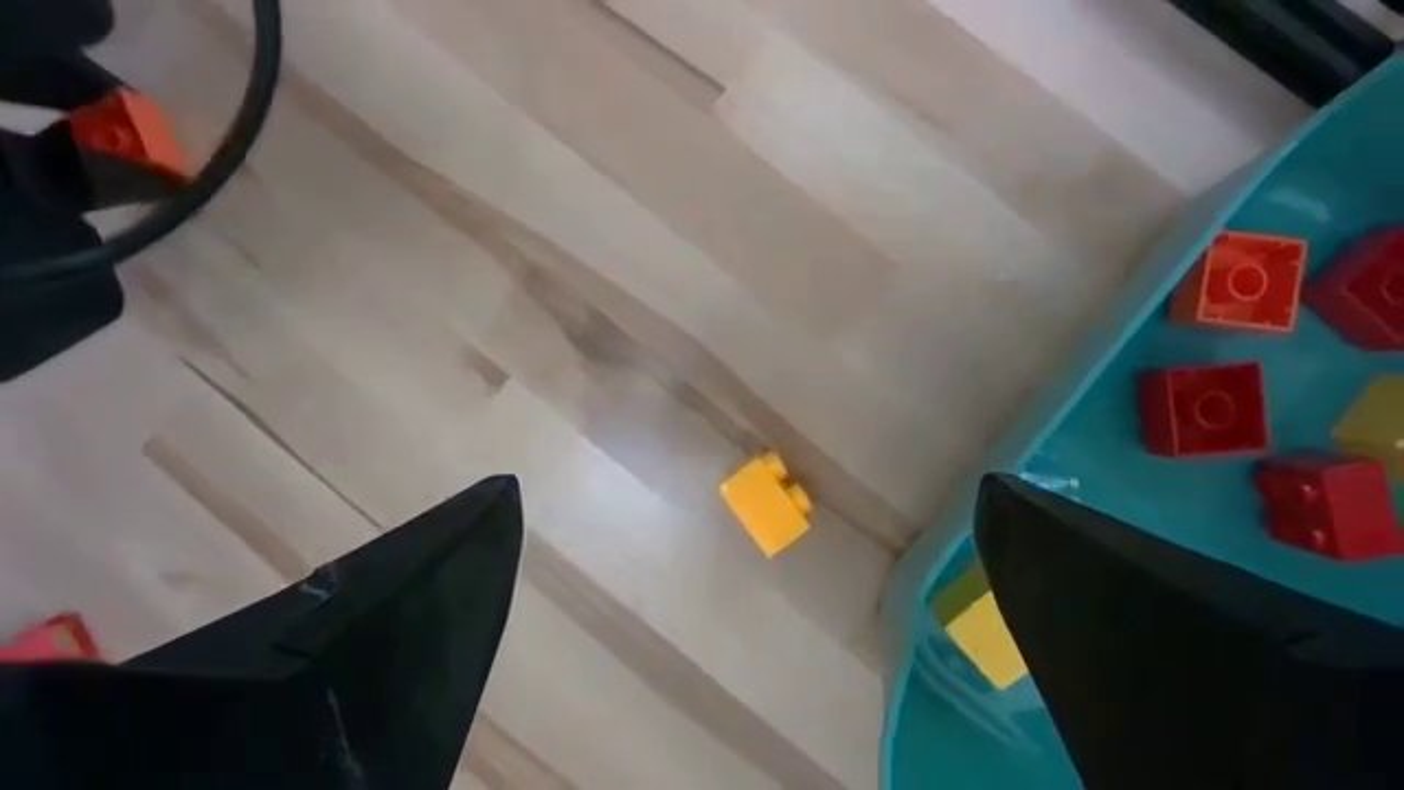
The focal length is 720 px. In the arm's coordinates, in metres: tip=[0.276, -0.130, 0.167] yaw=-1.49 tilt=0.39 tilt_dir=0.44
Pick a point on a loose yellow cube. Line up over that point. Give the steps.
Loose yellow cube: at (766, 503)
Going straight down, the gripper lands at: (788, 437)
Gap right in the picture ~ -0.008 m
Gap up in the picture ~ -0.021 m
Picture right, in the arm's axes = (cos(yaw), sin(yaw)) = (cos(-1.49), sin(-1.49)) = (0.081, -0.997)
Picture up, in the arm's axes = (-sin(yaw), cos(yaw)) = (0.997, 0.081)
Move = gap right * picture right + gap up * picture up = -0.008 * (0.081, -0.997) + (-0.021) * (0.997, 0.081) = (-0.022, 0.006) m
Target = tip + move = (0.276, -0.130) + (-0.022, 0.006) = (0.254, -0.124) m
Distance to move = sqrt((-0.022)**2 + 0.006**2) = 0.023 m
Already lined up (within 0.02 m)? 0.023 >= 0.02, so no
